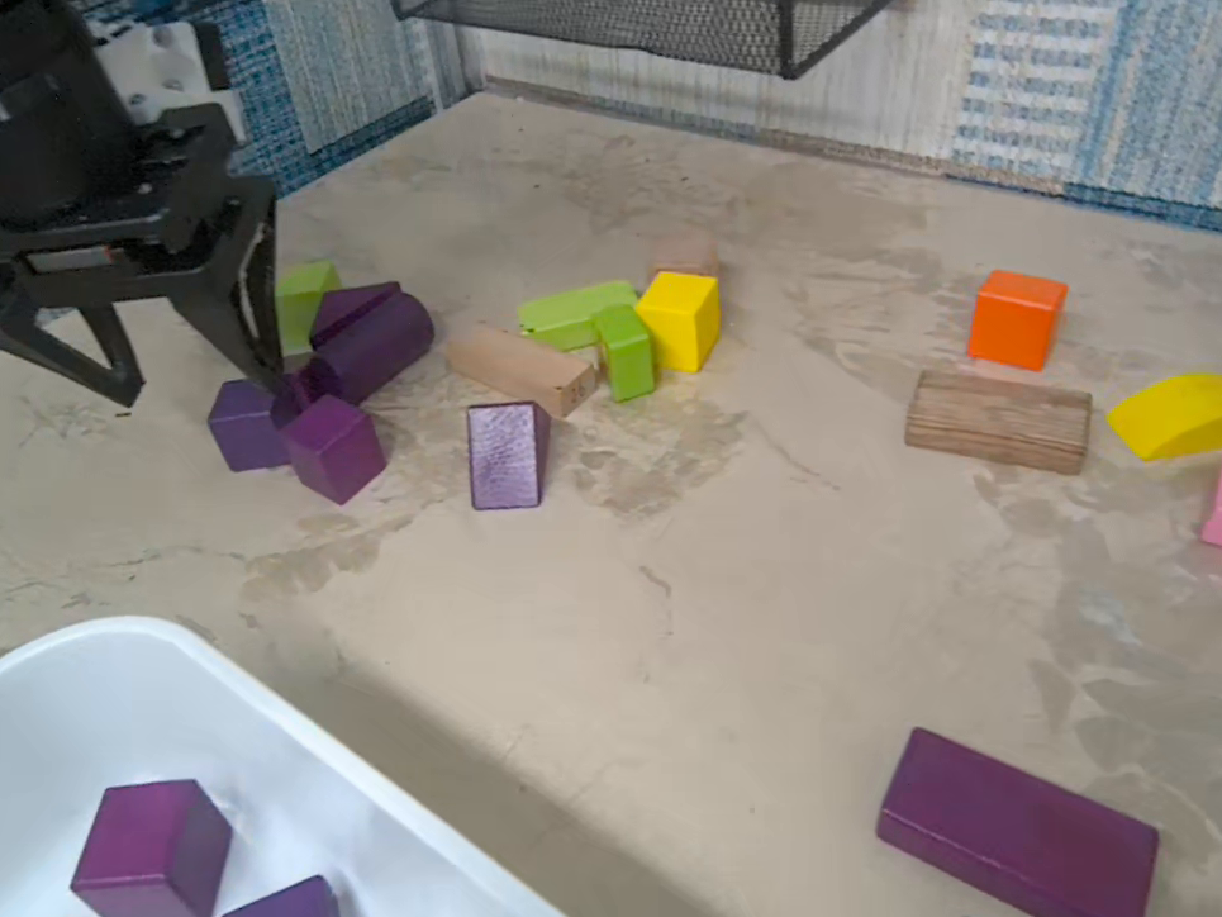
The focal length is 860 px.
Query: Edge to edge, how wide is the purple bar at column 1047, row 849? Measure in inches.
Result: 1.2
